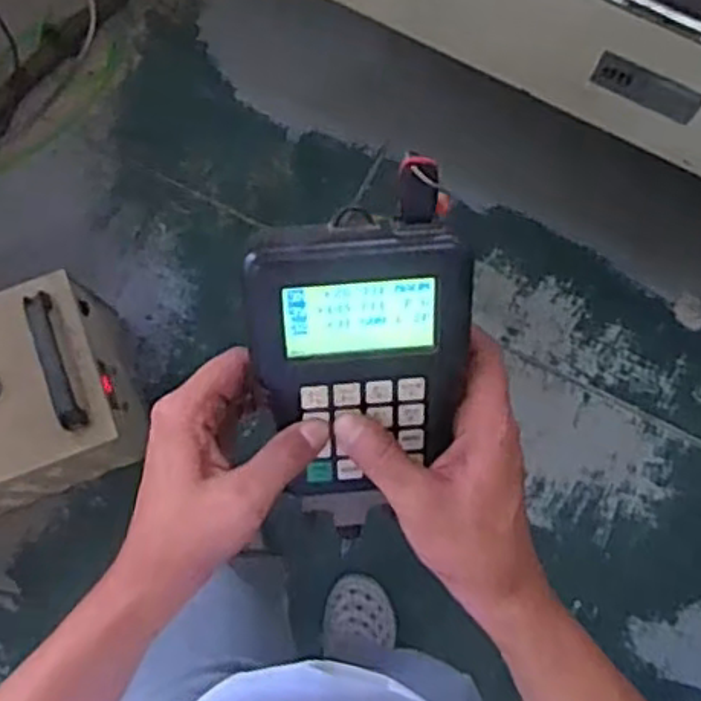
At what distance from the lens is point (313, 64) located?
1.654 m

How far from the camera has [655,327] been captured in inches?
61.57

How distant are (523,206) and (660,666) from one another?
84.0cm

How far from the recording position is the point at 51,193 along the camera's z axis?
163.2 centimetres

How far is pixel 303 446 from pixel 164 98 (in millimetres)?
1400

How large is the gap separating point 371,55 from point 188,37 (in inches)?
14.30

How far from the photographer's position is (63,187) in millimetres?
1632

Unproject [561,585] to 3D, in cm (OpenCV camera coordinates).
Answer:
(36.1, 39.9, 151.2)

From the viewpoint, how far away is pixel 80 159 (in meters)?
1.640

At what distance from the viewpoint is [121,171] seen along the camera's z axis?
1.643m

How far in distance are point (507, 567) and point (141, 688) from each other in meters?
0.444

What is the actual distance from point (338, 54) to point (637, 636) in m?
1.180

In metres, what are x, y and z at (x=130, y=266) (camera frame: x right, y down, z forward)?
(-0.414, -0.162, 1.603)

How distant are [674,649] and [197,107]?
4.258 feet

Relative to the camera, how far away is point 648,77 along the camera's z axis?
98.7 centimetres

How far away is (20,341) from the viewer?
3.978 feet

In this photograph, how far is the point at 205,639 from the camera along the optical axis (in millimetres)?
817

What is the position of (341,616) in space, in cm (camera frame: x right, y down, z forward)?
(-1.6, 42.9, 143.6)
